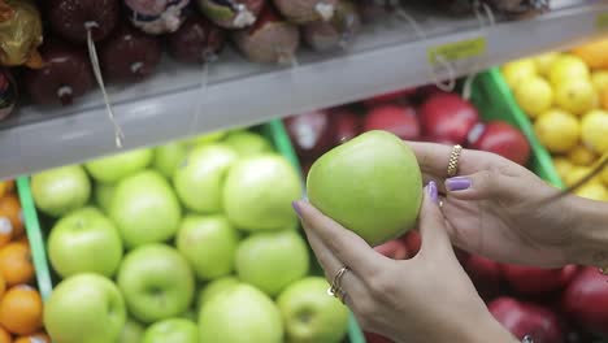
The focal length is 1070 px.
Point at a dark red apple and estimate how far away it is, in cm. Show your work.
Pixel: (538, 278)
Edges: (506, 278), (574, 276)
Span in pixels = √((574 − 506)² + (278 − 276)²) = 68 px
Real span ≈ 7.1 cm
Distance = focal length × real span ÷ span in pixels = 1070 × 7.1 ÷ 68 = 111.7 cm
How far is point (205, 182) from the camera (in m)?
1.07
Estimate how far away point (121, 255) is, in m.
1.06
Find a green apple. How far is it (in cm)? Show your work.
Pixel: (369, 186)
Edges: (312, 166), (420, 204)
Span in pixels = √((420 − 312)² + (204 − 166)²) = 114 px
Real span ≈ 9.0 cm
Distance = focal length × real span ÷ span in pixels = 1070 × 9.0 ÷ 114 = 84.5 cm
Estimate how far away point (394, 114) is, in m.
1.19
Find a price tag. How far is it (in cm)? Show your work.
Pixel: (457, 51)
Edges: (429, 56), (486, 44)
Span in pixels = √((486 − 429)² + (56 − 44)²) = 58 px
Real span ≈ 5.8 cm
Distance = focal length × real span ÷ span in pixels = 1070 × 5.8 ÷ 58 = 107.0 cm
